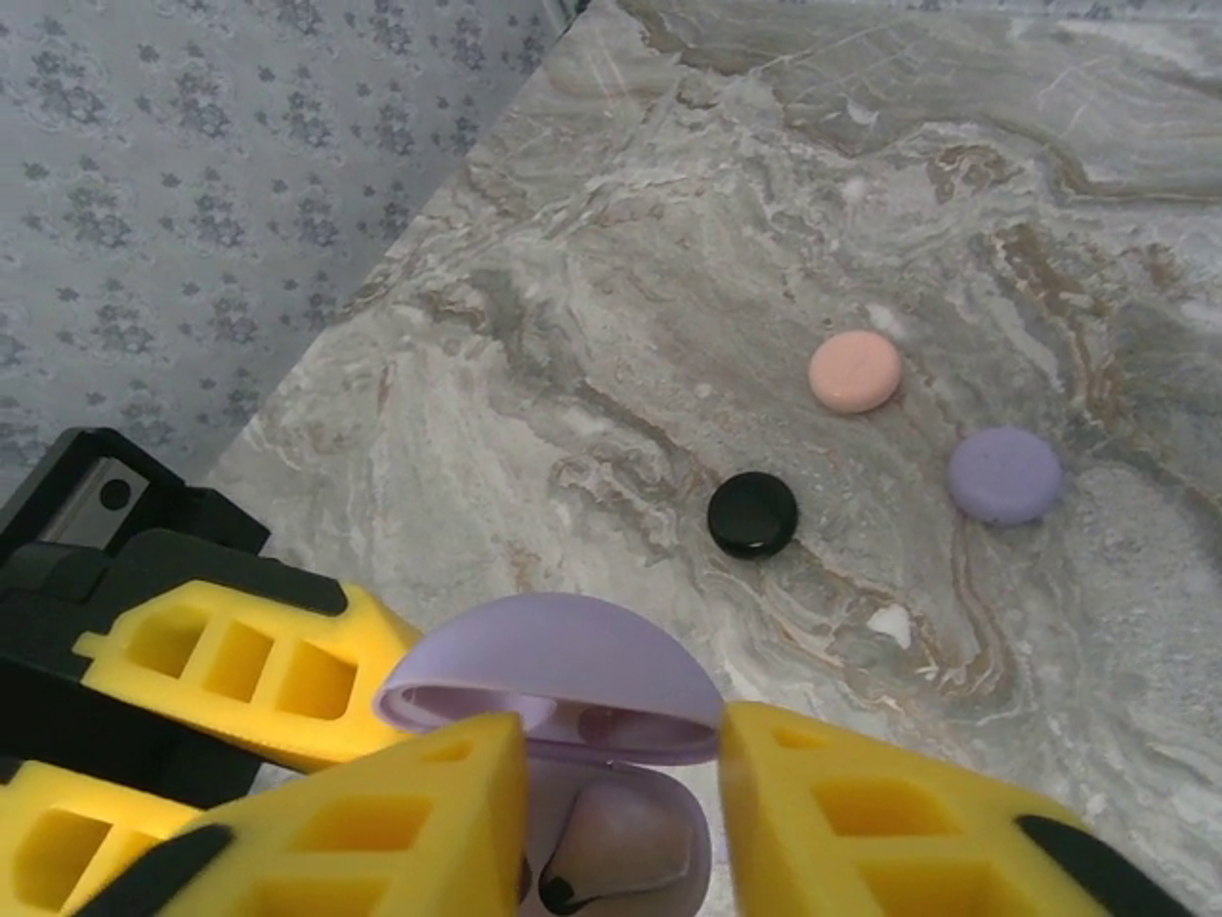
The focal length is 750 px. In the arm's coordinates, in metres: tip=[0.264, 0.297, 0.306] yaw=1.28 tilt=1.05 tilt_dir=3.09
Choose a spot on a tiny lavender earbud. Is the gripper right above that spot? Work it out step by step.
Tiny lavender earbud: pixel (625, 841)
Spot straight below the gripper: (636, 748)
Offset right in the image: about -0.003 m
Offset up in the image: about -0.010 m
Image right, in the arm's axes = (cos(yaw), sin(yaw)) = (cos(1.28), sin(1.28)) = (0.287, 0.958)
Image up, in the arm's axes = (-sin(yaw), cos(yaw)) = (-0.958, 0.287)
Move = offset right * image right + offset up * image up = -0.003 * (0.287, 0.958) + (-0.010) * (-0.958, 0.287) = (0.009, -0.006) m
Target = tip + move = (0.264, 0.297) + (0.009, -0.006) = (0.273, 0.291) m
Distance to move = sqrt(0.009^2 + (-0.006)^2) = 0.011 m
Lined up (within 0.02 m)? 0.011 < 0.02, so yes
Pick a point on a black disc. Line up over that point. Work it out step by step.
Black disc: pixel (753, 507)
Spot straight below the gripper: (636, 748)
Offset right in the image: about -0.031 m (measured parallel to the ground, though from here the point appears right of the landing spot)
Offset up in the image: about 0.168 m
Image right, in the arm's axes = (cos(yaw), sin(yaw)) = (cos(1.28), sin(1.28)) = (0.287, 0.958)
Image up, in the arm's axes = (-sin(yaw), cos(yaw)) = (-0.958, 0.287)
Move = offset right * image right + offset up * image up = -0.031 * (0.287, 0.958) + 0.168 * (-0.958, 0.287) = (-0.170, 0.019) m
Target = tip + move = (0.264, 0.297) + (-0.170, 0.019) = (0.094, 0.316) m
Distance to move = sqrt((-0.170)^2 + 0.019^2) = 0.171 m
Already lined up (within 0.02 m)? 0.171 >= 0.02, so no
